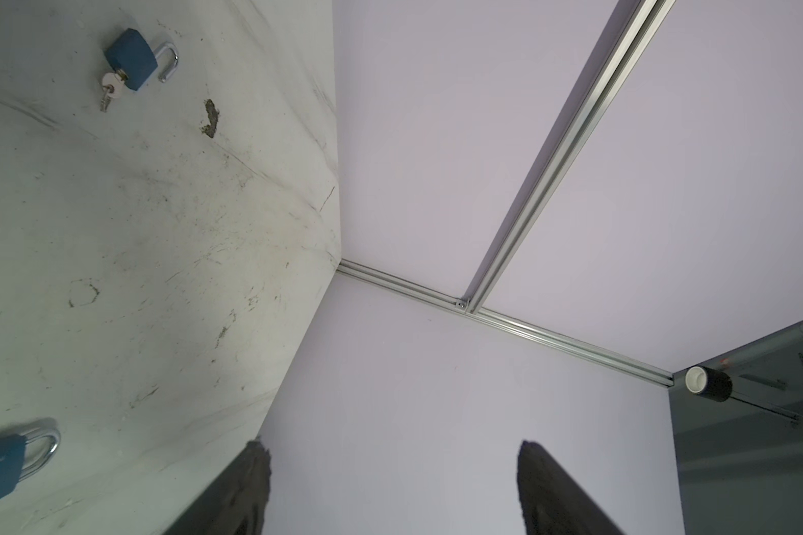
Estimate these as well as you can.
### Operator question: is the small blue padlock located at (0, 456) to the gripper's left in this view?
yes

### How far does the arm still need to advance before the fingertips are even with the small blue padlock located at (0, 456)? Measure in millimetres. Tell me briefly.
About 82 millimetres.

